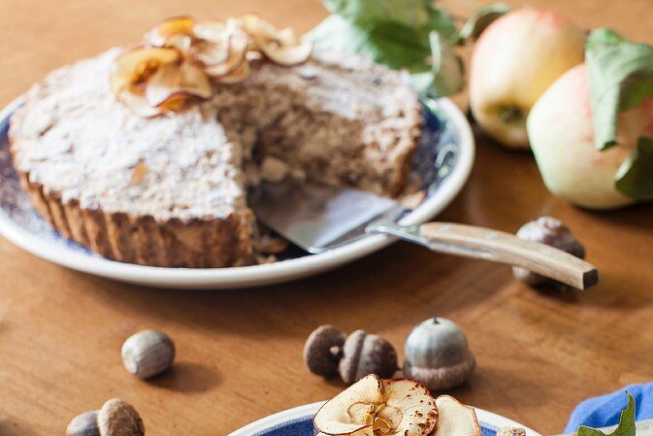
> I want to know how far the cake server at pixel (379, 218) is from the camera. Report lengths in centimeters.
It's 85.4 cm away.
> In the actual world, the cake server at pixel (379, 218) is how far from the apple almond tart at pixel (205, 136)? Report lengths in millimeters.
It's about 94 mm.
